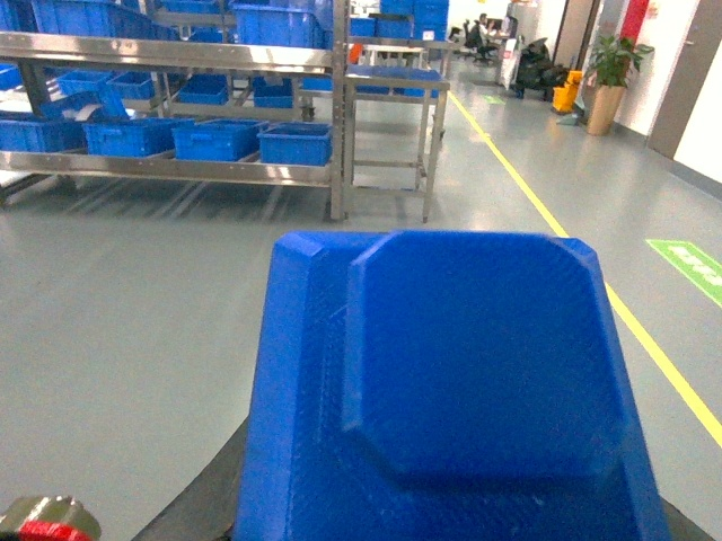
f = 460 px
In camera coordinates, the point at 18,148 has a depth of 227.9 cm.
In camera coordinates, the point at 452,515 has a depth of 5.8 cm.
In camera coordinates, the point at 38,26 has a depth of 201.0 cm.
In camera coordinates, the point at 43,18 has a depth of 199.3 cm.
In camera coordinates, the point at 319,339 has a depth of 6.5 cm.
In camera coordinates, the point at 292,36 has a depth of 202.6 cm.
